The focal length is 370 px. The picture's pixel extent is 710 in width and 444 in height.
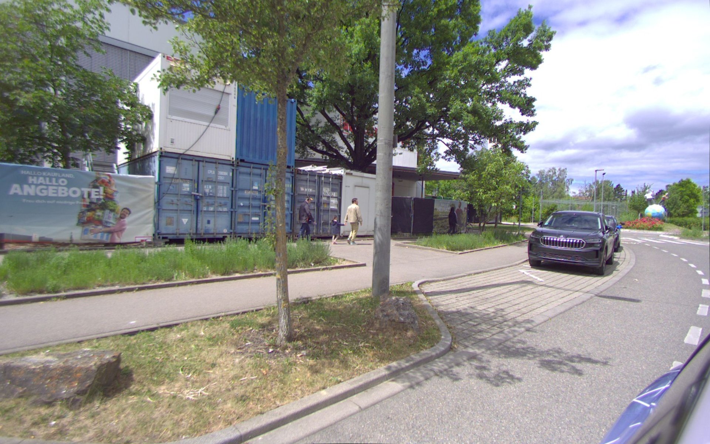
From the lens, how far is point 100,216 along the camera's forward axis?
395 inches

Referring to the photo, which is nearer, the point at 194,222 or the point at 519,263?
the point at 519,263

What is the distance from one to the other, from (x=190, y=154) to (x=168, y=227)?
232cm

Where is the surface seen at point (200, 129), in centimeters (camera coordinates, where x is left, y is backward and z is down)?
(482, -1185, -274)

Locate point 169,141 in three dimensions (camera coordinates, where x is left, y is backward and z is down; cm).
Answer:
(553, -1120, -225)

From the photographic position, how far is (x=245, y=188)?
13.1 m

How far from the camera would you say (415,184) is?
3923cm

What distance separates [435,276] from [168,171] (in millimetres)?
8514

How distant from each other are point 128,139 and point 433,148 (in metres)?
12.5

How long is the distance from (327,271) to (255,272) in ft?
5.12

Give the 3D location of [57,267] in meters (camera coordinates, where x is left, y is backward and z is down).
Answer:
(4.67, -5.86, 0.76)

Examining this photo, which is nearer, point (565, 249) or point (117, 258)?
point (117, 258)

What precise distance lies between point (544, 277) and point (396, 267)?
3.43m

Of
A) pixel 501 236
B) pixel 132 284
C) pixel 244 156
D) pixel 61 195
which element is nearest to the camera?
pixel 132 284

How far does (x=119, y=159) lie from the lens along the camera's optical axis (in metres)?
15.2

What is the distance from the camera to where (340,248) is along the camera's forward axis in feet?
40.1

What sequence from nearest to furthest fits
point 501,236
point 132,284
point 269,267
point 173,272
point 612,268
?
point 132,284 < point 173,272 < point 269,267 < point 612,268 < point 501,236

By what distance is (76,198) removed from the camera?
31.8ft

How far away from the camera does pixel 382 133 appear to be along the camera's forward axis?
5.87 metres

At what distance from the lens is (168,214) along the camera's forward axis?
1130cm

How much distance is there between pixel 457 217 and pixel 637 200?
55117mm

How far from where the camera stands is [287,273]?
7407 mm

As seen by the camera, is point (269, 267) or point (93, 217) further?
point (93, 217)
